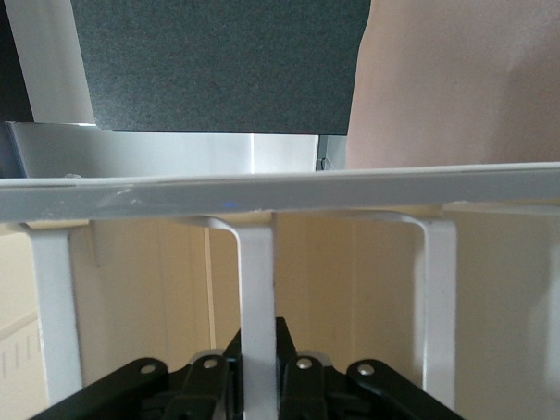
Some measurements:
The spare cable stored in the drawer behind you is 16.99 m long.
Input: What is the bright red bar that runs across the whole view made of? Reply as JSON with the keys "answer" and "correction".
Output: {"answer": null, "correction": "The bar running across the view is pale grey, not bright red, and its material can't be told for sure from the photo."}
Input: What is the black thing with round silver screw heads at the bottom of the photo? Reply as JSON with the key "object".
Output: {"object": "your gripper"}
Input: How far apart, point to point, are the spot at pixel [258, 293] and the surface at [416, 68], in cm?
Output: ~32.1 cm.
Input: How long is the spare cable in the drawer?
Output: 16.99 m
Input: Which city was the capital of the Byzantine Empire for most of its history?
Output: Constantinople
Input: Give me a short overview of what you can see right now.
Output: A pale grey bar runs right across the view, with white curved supports coming down from it in front of a tan surface. Above the bar are a dark grey textured panel and a smooth pinkish-beige surface. Your black gripper shows at the bottom edge.
